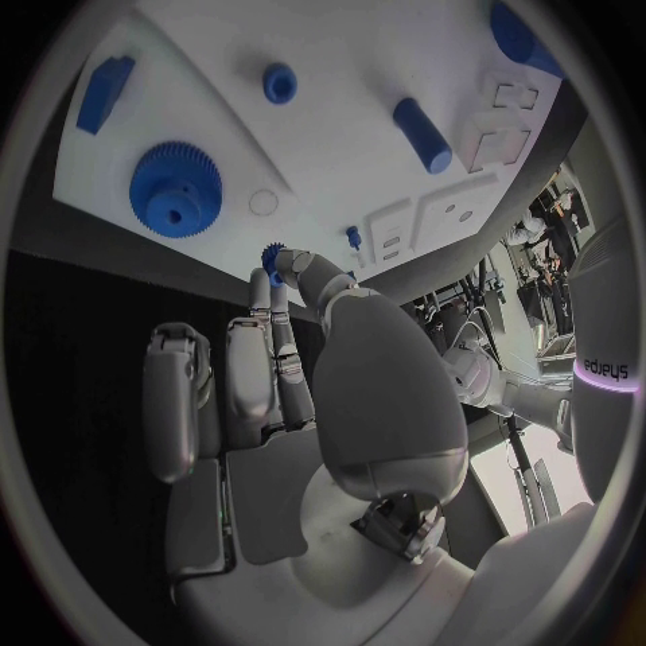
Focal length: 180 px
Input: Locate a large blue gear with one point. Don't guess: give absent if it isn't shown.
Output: 175,189
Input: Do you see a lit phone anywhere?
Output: No
